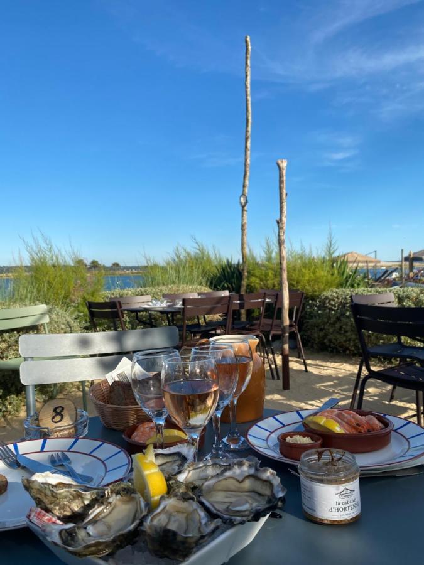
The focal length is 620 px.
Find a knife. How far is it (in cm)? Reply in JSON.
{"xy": [44, 468], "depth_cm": 95.9}
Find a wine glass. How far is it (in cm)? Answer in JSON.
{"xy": [224, 387], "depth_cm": 94.4}
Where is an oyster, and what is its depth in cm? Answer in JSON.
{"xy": [102, 523], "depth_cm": 67.4}
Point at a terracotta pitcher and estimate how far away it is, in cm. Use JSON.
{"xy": [252, 388], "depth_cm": 117.8}
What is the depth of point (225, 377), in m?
0.939
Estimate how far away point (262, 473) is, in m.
0.724
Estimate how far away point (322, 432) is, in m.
0.954
